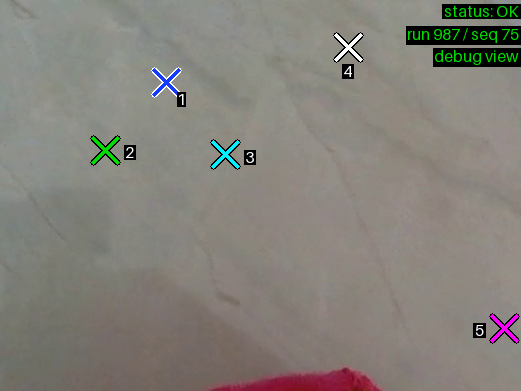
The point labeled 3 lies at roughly 0.200 meters from the camera.
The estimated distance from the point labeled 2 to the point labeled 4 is 0.091 meters.
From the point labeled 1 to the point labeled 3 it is 0.029 meters.
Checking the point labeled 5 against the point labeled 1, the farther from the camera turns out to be the point labeled 5.
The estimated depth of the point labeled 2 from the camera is 0.189 meters.
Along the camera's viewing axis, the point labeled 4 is 0.215 meters out.
